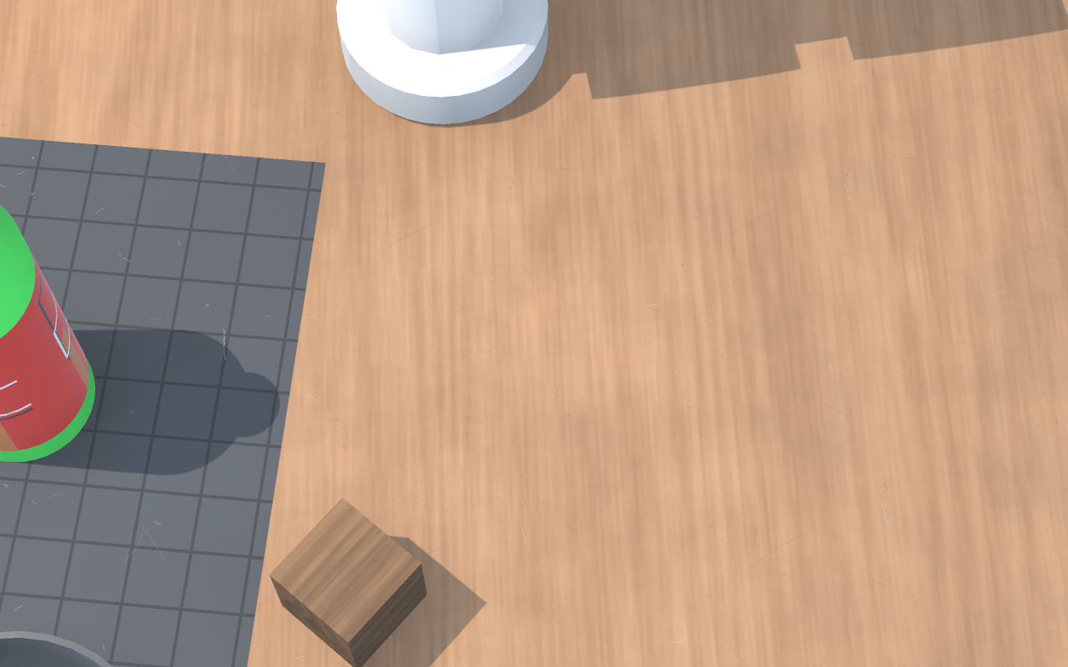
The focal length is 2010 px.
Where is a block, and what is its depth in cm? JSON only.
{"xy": [350, 584], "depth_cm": 89.0}
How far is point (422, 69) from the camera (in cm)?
101.4
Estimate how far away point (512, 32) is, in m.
1.022
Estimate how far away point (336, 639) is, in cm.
89.6
